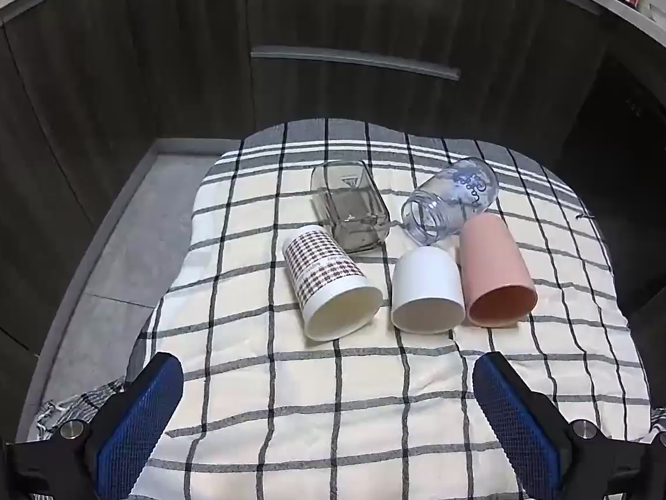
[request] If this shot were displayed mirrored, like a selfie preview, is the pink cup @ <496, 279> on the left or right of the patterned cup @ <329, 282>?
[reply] Left
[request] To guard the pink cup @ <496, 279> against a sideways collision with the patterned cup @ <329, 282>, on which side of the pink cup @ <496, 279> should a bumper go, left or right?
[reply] Left
